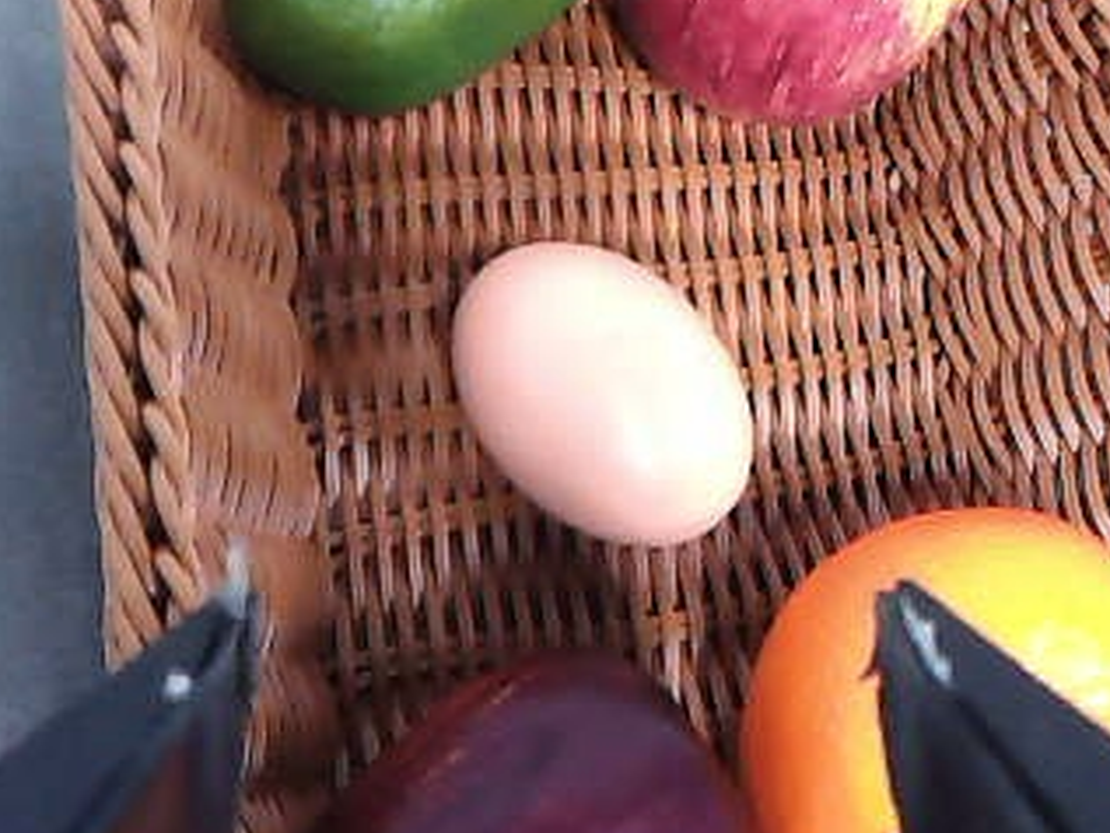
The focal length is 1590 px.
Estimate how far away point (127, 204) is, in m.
0.245
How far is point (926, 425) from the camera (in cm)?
31.9
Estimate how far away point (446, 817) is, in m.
0.218
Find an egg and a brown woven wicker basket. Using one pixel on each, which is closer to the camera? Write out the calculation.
Egg: pixel (597, 386), depth ≈ 26.5 cm
Brown woven wicker basket: pixel (978, 288), depth ≈ 32.0 cm
Compare the depths: 26.5 < 32.0
Closer: egg
